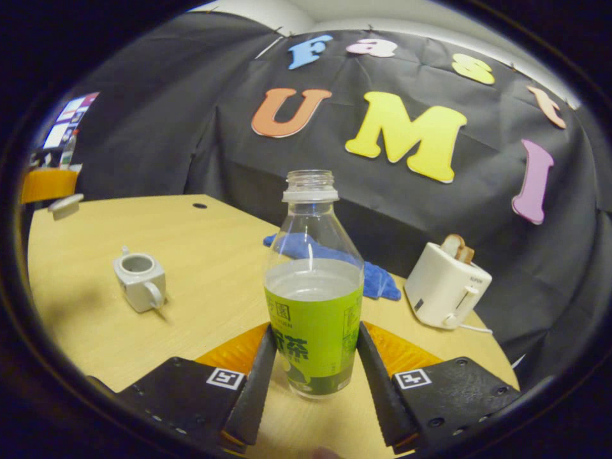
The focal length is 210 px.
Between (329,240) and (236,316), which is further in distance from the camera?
(236,316)

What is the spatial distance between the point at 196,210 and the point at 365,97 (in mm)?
746

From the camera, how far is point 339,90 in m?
0.590

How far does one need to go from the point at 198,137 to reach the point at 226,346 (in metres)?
1.117

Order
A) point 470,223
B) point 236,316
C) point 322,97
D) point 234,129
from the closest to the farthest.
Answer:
1. point 236,316
2. point 470,223
3. point 322,97
4. point 234,129

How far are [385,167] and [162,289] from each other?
1.975 ft

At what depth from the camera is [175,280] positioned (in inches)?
10.74

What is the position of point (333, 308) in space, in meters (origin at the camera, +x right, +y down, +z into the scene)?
(0.012, 0.042, 0.088)

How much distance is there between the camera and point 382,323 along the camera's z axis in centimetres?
31.7

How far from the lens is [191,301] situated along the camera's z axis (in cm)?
24.2

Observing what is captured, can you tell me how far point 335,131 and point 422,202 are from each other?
37.4cm

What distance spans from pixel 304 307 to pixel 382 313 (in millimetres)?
341

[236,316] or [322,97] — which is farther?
[322,97]

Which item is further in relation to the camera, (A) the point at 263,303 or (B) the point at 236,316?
(A) the point at 263,303

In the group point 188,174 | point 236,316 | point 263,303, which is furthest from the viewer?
point 188,174

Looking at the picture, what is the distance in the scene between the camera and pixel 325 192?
9.6 cm

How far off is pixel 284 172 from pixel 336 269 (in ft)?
2.055

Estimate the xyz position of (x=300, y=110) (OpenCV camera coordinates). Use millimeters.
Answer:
(-29, -506, 646)

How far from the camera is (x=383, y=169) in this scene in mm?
536

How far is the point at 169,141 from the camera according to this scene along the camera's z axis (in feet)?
2.391

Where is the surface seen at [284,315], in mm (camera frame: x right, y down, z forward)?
(-11, 47, 91)

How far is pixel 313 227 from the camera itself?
0.319 feet

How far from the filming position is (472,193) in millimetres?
420
